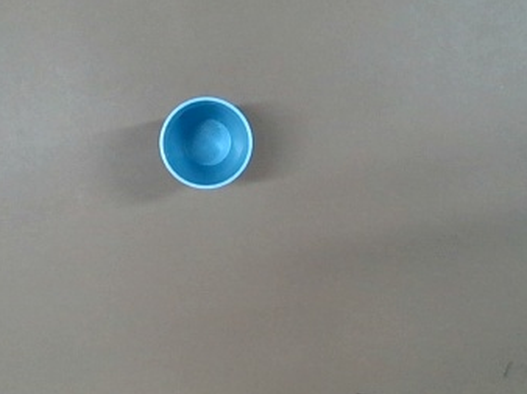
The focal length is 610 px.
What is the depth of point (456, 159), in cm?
62.4
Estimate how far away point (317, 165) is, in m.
0.622
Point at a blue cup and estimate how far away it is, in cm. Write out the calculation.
Location: (206, 140)
Endpoints: (174, 110), (239, 175)
Size in pixels = √((239 − 174)² + (175 − 110)²) = 92 px
Real size ≈ 8.6 cm
Distance from the camera = focal length × real size / size in pixels = 610 × 8.6 / 92 = 57.0 cm
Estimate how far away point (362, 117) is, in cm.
61.7
